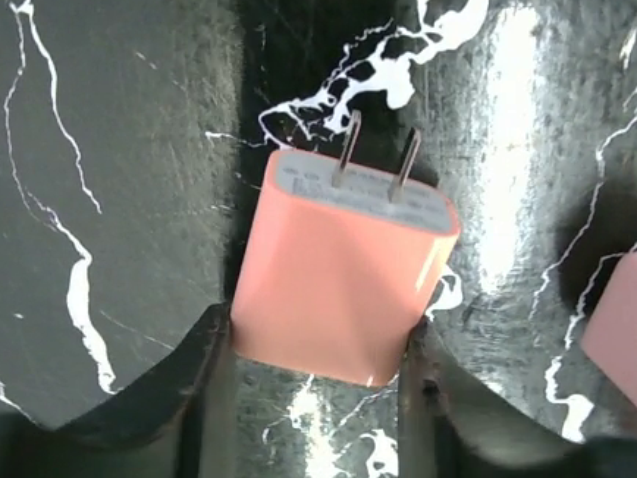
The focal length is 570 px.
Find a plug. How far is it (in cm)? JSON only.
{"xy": [350, 245], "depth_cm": 11.6}
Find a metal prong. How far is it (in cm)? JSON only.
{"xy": [411, 148], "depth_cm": 12.8}
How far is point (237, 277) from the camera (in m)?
0.152
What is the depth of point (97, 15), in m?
0.120
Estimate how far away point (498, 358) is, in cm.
16.2
